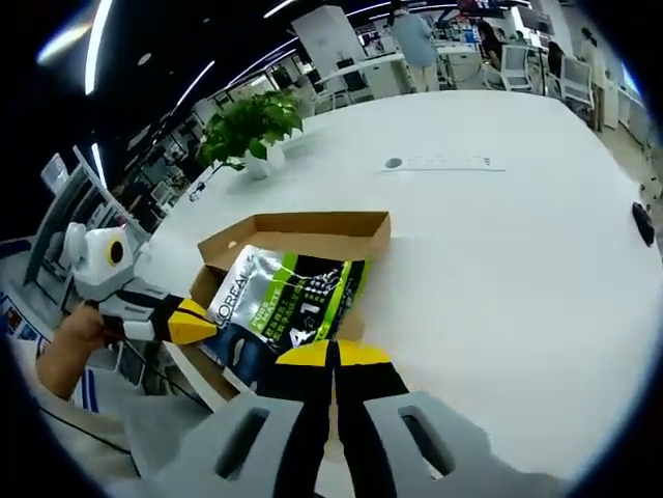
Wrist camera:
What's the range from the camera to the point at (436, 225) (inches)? About 12.2 in.
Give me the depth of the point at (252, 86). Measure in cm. 470.6 cm.
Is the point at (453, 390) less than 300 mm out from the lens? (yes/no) yes
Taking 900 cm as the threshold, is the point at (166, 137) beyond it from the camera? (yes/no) no
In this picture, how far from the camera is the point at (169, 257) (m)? That's 0.735 m.
